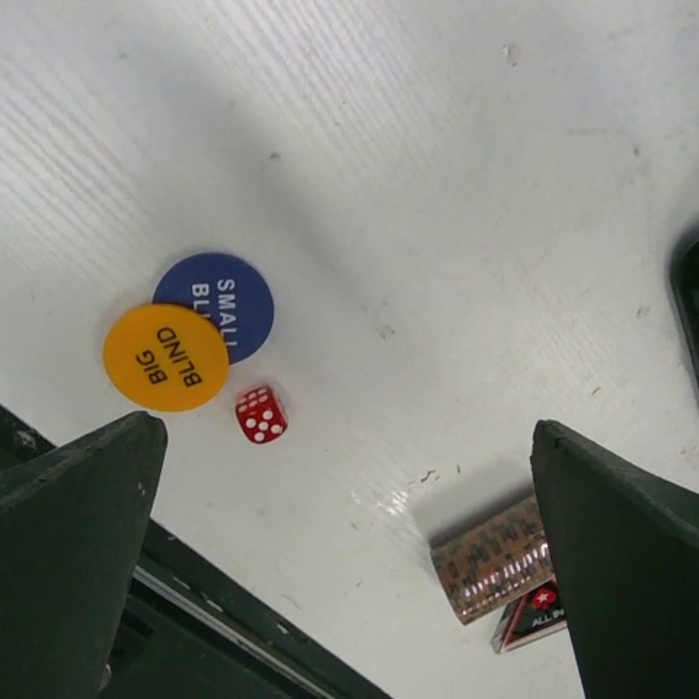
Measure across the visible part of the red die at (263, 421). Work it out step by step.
Physical size ≈ 2.3 cm
Edge pixels: (250, 391), (271, 440)
Size in pixels = sqrt((271 - 250)^2 + (440 - 391)^2) = 53 px
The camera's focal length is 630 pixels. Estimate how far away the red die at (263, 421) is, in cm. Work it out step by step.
Distance = focal length * physical size / size in pixels = 630 * 2.3 / 53 = 27.3 cm
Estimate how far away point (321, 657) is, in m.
0.353
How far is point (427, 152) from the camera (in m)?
0.248
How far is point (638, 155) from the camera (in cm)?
26.7
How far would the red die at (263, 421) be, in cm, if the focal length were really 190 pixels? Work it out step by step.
Distance = focal length * physical size / size in pixels = 190 * 2.3 / 53 = 8.2 cm
